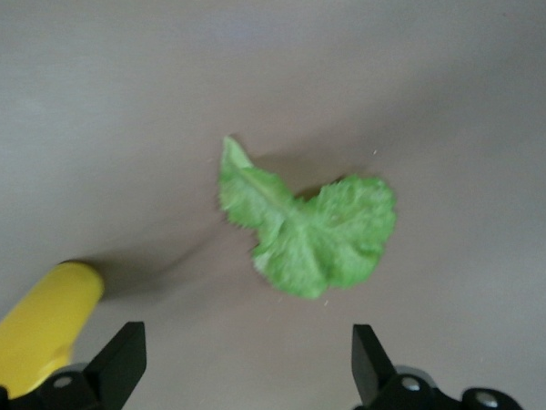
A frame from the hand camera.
The distance from the lettuce @ [305, 230] to the point at [57, 394] is 21 cm.
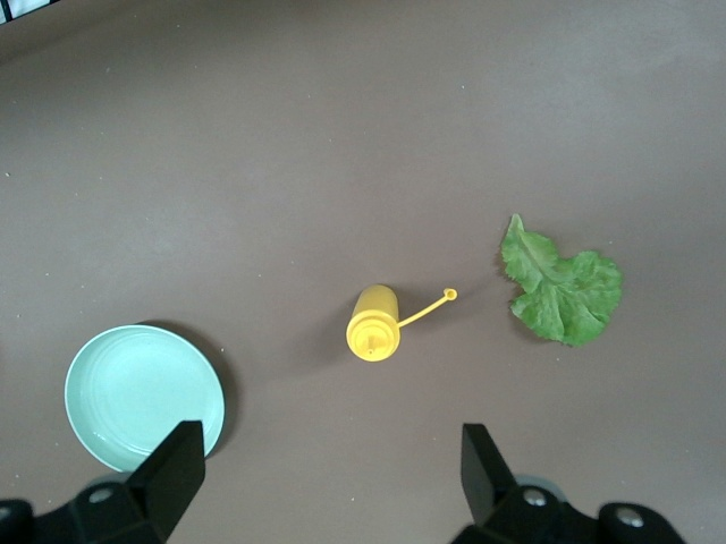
The distance from the bottle @ [374, 321] to the mint-green plate @ [141, 394] is 35 cm.
